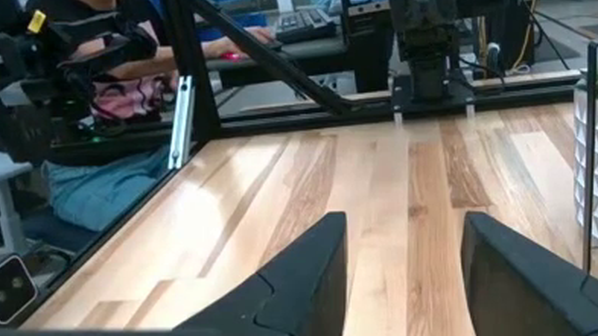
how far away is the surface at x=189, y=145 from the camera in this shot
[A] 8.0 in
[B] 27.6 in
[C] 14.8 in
B
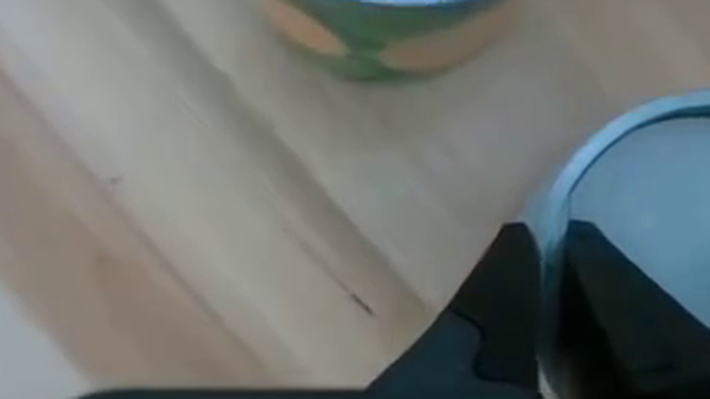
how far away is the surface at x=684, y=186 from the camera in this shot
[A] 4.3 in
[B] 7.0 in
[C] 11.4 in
A
